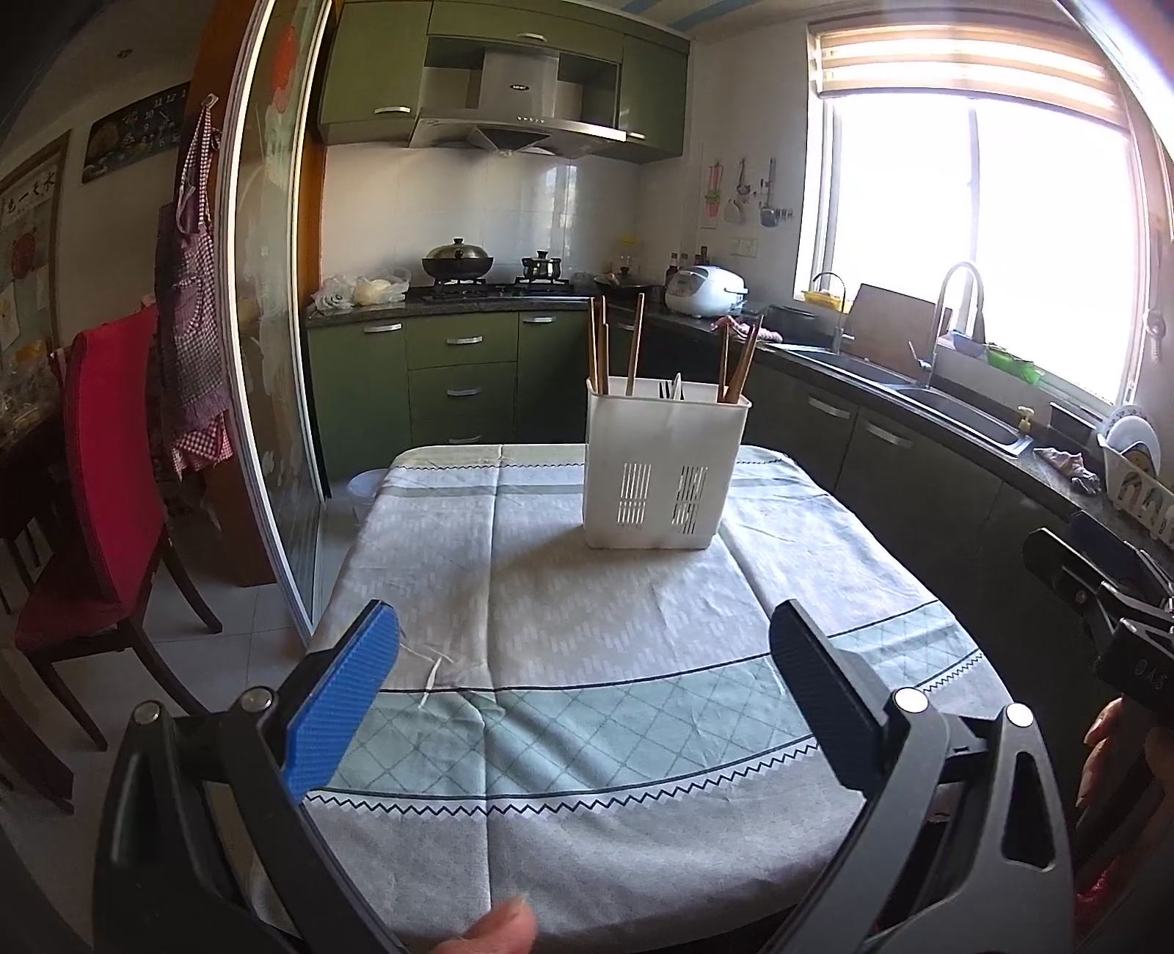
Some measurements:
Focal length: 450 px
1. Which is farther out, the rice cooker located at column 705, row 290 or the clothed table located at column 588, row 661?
The more distant is the rice cooker.
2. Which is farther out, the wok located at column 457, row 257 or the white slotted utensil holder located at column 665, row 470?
The more distant is the wok.
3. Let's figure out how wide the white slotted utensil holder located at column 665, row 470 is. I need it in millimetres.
Best guess: 140 millimetres.
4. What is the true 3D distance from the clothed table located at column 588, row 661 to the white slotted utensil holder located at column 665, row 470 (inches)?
My estimate is 7.2 inches.
